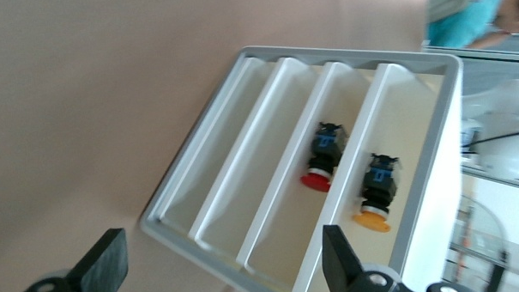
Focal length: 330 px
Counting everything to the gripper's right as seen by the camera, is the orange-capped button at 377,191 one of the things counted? yes
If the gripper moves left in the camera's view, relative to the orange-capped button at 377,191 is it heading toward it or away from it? away from it
